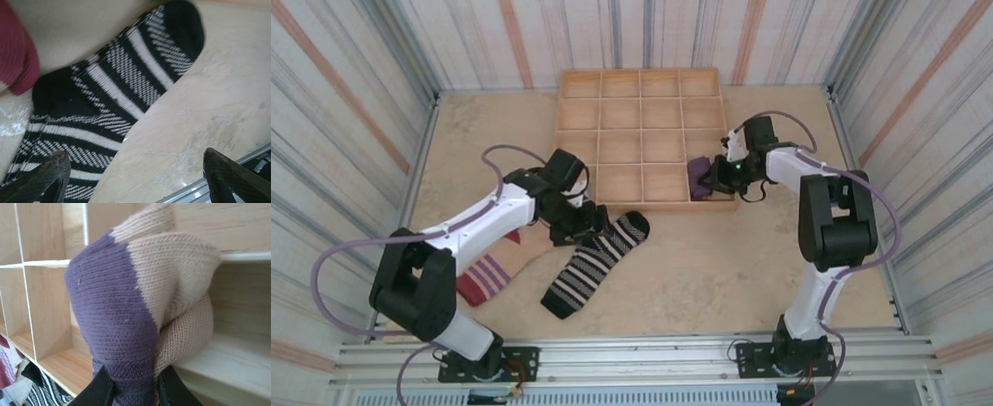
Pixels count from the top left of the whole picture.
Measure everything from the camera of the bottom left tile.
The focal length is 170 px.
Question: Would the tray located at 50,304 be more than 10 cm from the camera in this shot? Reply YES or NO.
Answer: YES

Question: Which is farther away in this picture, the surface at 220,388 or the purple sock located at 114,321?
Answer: The surface at 220,388, it's more distant.

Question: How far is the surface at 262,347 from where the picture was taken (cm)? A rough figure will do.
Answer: Close to 9 cm.

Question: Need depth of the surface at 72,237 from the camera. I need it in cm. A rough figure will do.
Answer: Around 18 cm.

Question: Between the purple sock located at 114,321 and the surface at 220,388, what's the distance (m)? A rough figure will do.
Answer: roughly 0.09 m

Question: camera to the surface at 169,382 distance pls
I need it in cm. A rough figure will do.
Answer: I'd say 6 cm.

